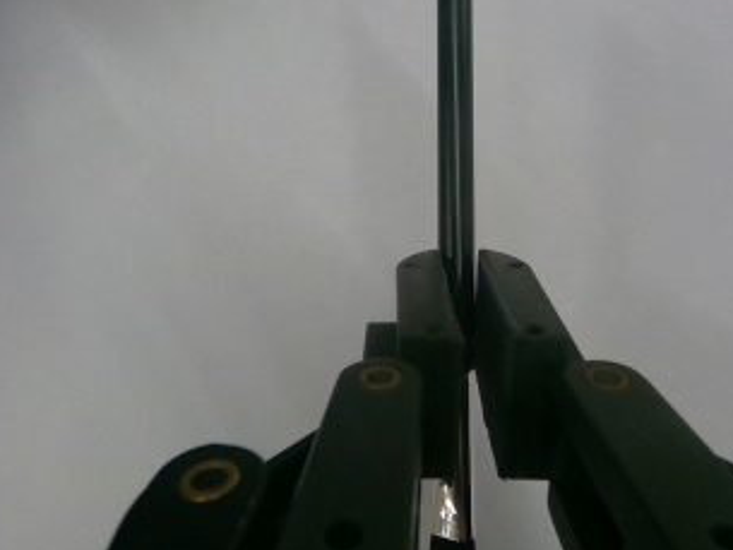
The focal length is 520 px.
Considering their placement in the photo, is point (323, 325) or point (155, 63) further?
point (155, 63)

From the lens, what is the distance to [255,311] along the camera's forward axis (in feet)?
0.598

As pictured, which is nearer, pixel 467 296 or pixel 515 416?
pixel 515 416

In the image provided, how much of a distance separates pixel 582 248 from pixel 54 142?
0.206 m

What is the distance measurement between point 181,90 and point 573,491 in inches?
7.92

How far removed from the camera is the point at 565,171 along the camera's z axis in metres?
0.163

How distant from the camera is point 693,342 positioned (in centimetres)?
14.3

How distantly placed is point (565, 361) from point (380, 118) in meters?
0.134

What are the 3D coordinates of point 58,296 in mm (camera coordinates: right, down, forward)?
(-113, 8, 203)

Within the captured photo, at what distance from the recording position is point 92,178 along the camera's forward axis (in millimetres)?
211

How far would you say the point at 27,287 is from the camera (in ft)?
0.679

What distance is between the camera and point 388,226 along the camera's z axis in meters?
0.176

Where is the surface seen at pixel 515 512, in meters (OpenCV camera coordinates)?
(0.043, 0.069, 0.147)

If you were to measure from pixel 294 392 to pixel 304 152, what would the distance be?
8.4cm

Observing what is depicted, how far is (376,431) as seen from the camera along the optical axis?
2.36 inches

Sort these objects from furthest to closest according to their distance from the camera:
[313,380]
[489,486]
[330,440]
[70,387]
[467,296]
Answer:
[70,387] > [313,380] > [489,486] > [467,296] > [330,440]

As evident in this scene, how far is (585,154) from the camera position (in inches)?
6.41
